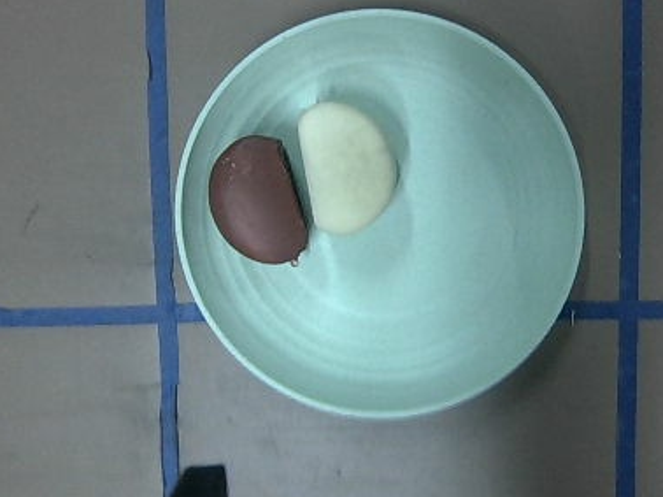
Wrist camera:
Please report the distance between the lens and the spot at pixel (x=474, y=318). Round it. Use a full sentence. The distance from the camera to the spot at pixel (x=474, y=318) is 42 centimetres.
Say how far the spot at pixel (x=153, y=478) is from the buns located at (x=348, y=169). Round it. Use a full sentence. The estimated distance from the buns located at (x=348, y=169) to the spot at pixel (x=153, y=478) is 20 centimetres.
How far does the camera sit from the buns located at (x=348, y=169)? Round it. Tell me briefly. The depth of the buns located at (x=348, y=169) is 38 centimetres.
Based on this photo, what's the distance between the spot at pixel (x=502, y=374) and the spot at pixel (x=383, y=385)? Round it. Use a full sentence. The 3D distance between the spot at pixel (x=502, y=374) and the spot at pixel (x=383, y=385) comes to 6 centimetres.
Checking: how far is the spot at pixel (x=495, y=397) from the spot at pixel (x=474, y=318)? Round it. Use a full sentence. From the spot at pixel (x=495, y=397) to the spot at pixel (x=474, y=318) it is 5 centimetres.
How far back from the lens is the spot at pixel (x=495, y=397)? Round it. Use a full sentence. The spot at pixel (x=495, y=397) is at a depth of 43 centimetres.
